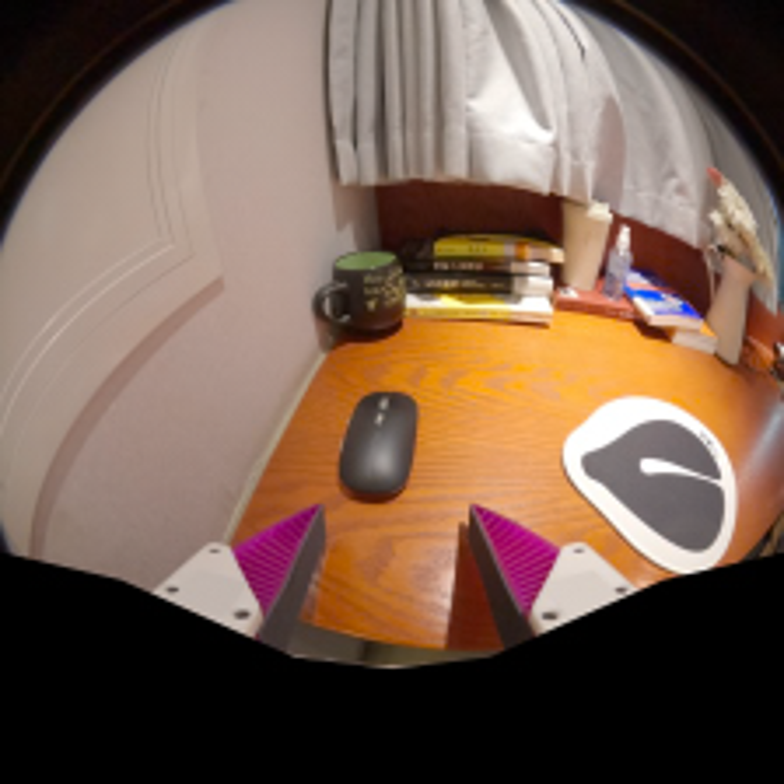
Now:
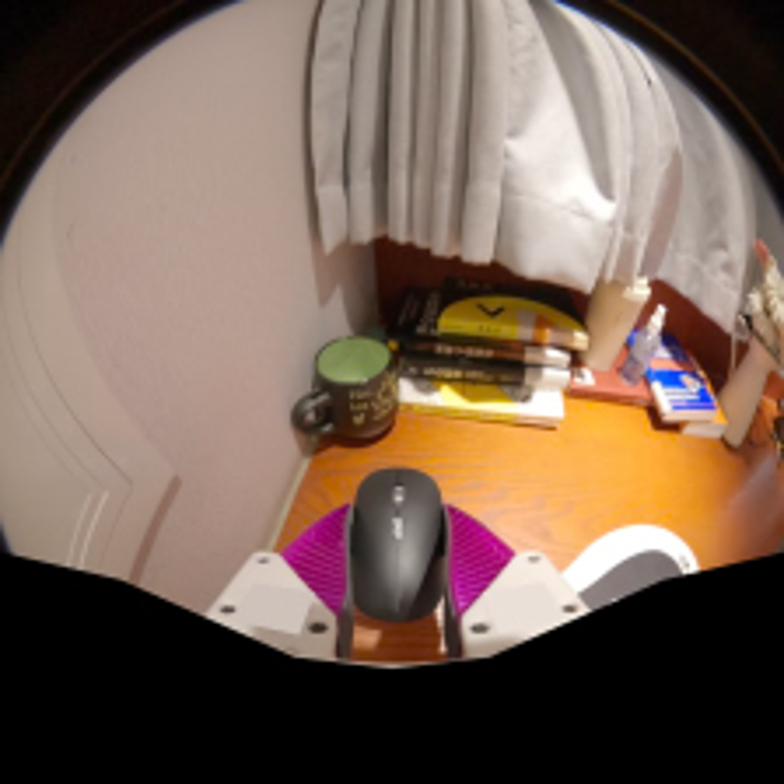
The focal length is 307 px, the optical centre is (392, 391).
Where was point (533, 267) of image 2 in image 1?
[497, 176]
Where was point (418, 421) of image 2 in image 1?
[422, 323]
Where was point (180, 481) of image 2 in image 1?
[223, 286]
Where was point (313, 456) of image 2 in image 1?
[329, 351]
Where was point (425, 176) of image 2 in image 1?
[413, 130]
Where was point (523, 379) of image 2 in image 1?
[512, 287]
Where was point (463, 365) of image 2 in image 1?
[458, 277]
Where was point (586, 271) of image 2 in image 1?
[539, 177]
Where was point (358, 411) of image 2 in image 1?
[371, 295]
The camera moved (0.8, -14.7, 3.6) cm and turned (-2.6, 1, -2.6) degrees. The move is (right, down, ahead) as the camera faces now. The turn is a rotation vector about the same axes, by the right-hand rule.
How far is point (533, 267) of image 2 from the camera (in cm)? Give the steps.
Match in image 1: (497, 176)
Lens distortion: too large to triangulate
Estimated depth: about 22.3 cm
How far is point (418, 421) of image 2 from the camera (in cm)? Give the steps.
Match in image 1: (422, 323)
Lens distortion: small
With the camera's turn undone = (422, 323) rotated by (2.6, -1, 2.6) degrees = (420, 310)
Parallax in y = 310 - 421 = -111 px
Pixels from centre = 310 - 391 = -81 px
Depth = (focal length * move down - pixels from centre * move ahead) / parallax = (307 * (-14.7) - (-81) * 3.6) / (-111) = (-4512.9 - (-291.6)) / (-111) = -4221.3 / (-111) = 38.0 cm
